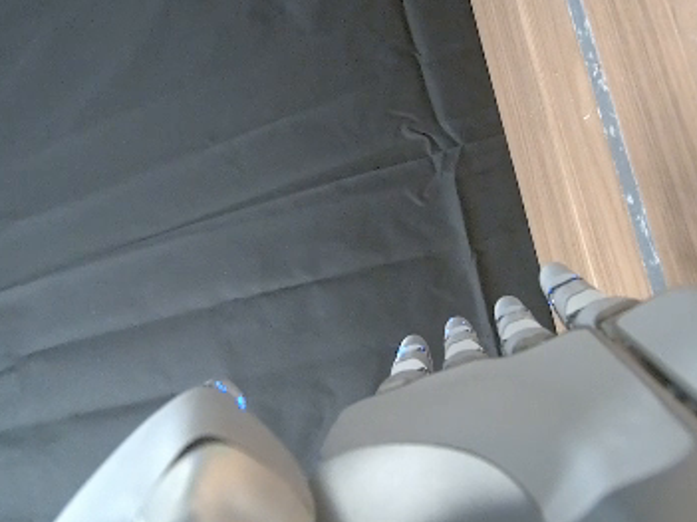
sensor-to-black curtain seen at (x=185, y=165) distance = 58 cm
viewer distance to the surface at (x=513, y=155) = 49 cm
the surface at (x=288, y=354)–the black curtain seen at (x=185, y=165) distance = 26 cm
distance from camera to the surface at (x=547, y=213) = 41 cm
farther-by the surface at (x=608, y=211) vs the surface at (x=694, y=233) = 8 cm
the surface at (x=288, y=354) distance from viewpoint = 51 cm
